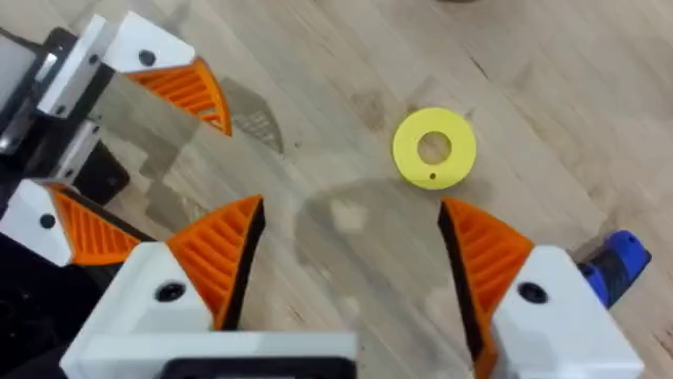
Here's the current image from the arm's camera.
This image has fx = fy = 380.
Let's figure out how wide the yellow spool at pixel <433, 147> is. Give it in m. 0.089 m
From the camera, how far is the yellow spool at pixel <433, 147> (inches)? 16.8 in
